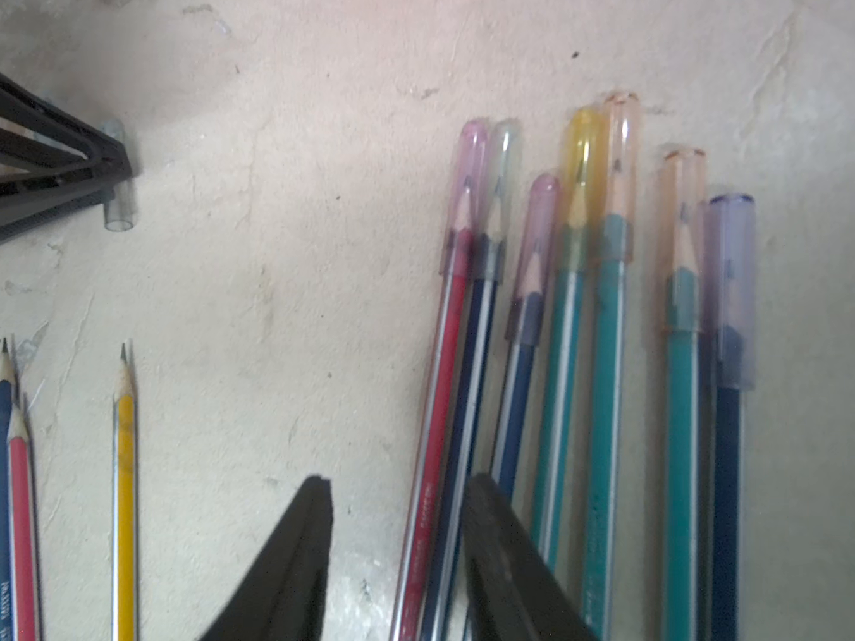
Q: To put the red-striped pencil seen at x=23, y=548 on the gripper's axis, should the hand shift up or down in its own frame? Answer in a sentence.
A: In the end effector's frame, pointing straight at the red-striped pencil seen at x=23, y=548 requires the gripper to move down.
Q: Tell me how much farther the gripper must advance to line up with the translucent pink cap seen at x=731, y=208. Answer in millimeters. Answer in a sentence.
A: Along the gripper's pointing direction, the translucent pink cap seen at x=731, y=208 lies ahead of the fingertips by 45 millimeters.
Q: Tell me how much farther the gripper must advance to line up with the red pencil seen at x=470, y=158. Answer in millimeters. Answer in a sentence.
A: Along the gripper's pointing direction, the red pencil seen at x=470, y=158 lies ahead of the fingertips by 75 millimeters.
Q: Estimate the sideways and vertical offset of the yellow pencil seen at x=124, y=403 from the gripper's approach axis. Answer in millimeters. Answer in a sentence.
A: The in-plane displacement from the gripper axis to the yellow pencil seen at x=124, y=403 amounts to 102 millimeters to the left and 25 millimeters down.
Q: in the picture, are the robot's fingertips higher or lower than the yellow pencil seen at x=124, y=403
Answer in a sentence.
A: The robot's fingertips are lower in the picture.
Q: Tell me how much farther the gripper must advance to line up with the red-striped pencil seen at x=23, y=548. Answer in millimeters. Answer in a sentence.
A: Along the gripper's pointing direction, the red-striped pencil seen at x=23, y=548 lies ahead of the fingertips by 35 millimeters.
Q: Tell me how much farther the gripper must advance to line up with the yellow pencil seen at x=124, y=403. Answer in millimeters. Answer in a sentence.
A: Along the gripper's pointing direction, the yellow pencil seen at x=124, y=403 lies ahead of the fingertips by 56 millimeters.
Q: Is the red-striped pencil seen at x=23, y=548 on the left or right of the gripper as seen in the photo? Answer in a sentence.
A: The lateral correction needed for the red-striped pencil seen at x=23, y=548 is to the left.
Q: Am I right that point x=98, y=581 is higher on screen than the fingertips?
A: No.
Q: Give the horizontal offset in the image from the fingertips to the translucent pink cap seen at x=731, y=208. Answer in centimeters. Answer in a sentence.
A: The left/right displacement of the translucent pink cap seen at x=731, y=208 relative to the tool tip is 8.7 centimeters to the right.
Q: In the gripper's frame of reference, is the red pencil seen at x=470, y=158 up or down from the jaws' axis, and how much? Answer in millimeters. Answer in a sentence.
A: In the end effector's frame, the vertical correction needed to align with the red pencil seen at x=470, y=158 is 55 millimeters up.
